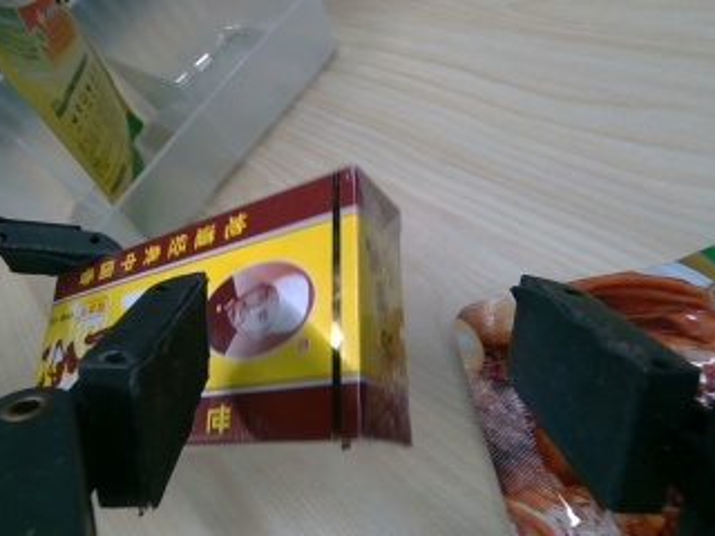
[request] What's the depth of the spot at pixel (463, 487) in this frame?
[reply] That's 17.0 cm.
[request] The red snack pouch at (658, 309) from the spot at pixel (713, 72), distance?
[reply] That's roughly 11.6 cm.
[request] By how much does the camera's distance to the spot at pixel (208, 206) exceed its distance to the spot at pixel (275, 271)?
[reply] By about 18.5 cm.
